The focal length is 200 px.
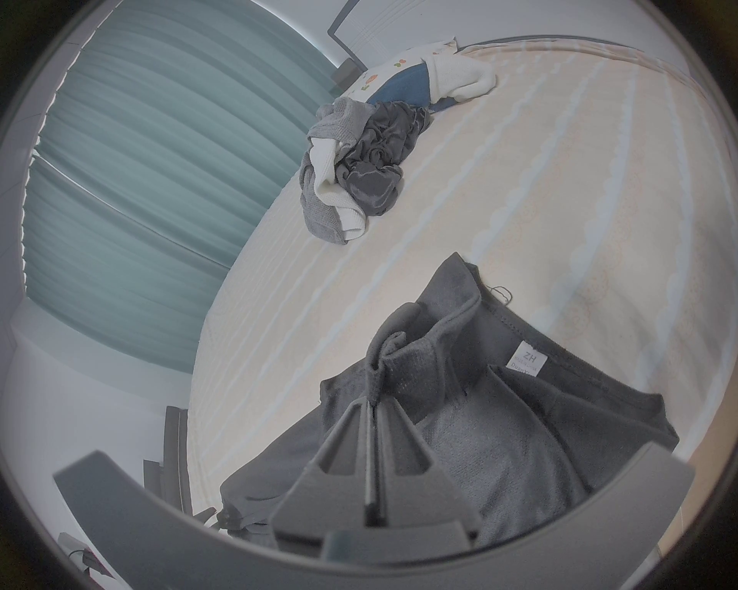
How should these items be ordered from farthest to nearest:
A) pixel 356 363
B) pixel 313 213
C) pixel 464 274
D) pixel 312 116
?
pixel 312 116, pixel 313 213, pixel 356 363, pixel 464 274

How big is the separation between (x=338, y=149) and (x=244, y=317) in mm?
490

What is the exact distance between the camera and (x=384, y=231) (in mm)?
246

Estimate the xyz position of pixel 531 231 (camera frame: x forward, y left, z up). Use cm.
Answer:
(12.9, -13.1, 5.2)

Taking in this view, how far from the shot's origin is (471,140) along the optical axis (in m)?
0.207

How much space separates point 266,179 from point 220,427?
145.3 centimetres

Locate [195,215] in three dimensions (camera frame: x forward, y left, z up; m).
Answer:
(1.092, 1.248, 0.579)

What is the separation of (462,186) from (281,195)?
101.5cm

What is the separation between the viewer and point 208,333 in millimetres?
934

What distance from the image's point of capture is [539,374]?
0.093m

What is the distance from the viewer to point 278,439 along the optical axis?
0.684 ft

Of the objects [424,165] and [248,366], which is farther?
[248,366]

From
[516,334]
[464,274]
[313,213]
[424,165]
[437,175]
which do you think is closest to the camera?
[516,334]

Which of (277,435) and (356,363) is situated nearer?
(356,363)

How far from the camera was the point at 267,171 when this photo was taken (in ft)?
3.809

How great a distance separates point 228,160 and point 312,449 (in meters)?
1.606

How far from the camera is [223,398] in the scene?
417mm

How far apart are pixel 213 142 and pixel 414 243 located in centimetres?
156.4

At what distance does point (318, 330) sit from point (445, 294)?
0.170 meters

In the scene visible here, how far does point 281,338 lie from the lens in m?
0.312

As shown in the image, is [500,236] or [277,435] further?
[277,435]

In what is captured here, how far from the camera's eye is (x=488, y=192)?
0.167 meters

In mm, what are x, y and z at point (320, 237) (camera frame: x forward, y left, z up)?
(325, 81, 99)
